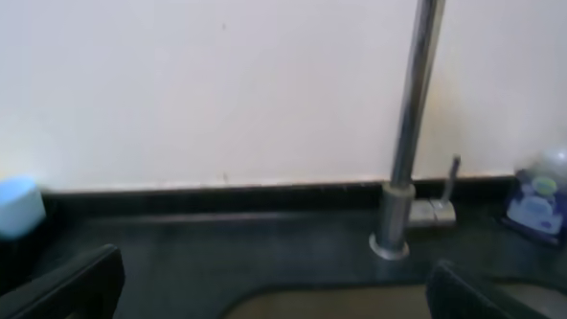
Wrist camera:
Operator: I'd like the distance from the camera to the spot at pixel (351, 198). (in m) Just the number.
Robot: 0.499
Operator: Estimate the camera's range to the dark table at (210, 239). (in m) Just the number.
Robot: 0.459
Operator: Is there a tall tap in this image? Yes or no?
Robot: Yes
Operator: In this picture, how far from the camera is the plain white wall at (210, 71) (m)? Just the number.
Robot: 0.426
